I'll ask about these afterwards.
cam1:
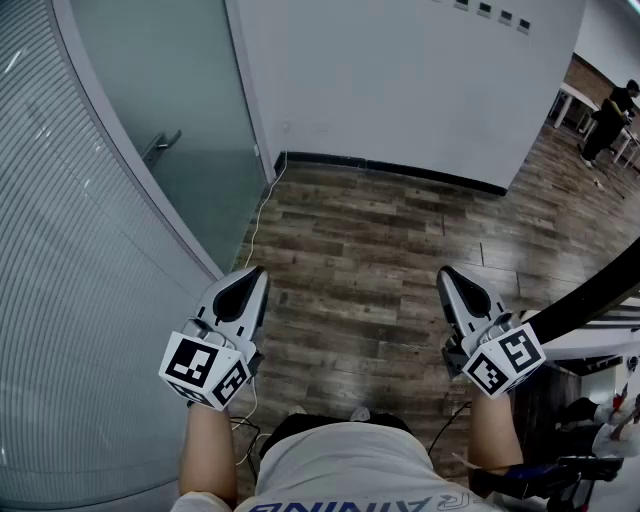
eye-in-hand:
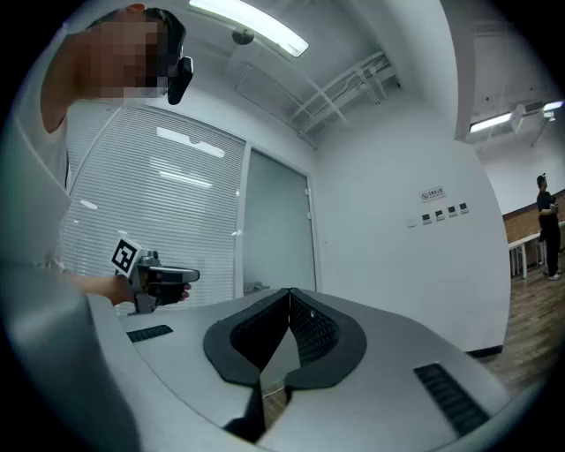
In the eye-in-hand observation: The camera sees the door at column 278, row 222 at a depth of 126.3 cm.
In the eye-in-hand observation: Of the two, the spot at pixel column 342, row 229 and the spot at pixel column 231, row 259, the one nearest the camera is the spot at pixel column 231, row 259.
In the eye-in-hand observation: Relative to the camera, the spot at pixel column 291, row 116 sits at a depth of 177.5 cm.
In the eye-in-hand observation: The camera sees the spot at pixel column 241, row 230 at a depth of 96.8 cm.
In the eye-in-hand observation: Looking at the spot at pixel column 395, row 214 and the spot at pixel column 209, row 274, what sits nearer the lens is the spot at pixel column 209, row 274.
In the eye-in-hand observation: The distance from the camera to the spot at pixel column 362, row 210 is 131.5 cm.
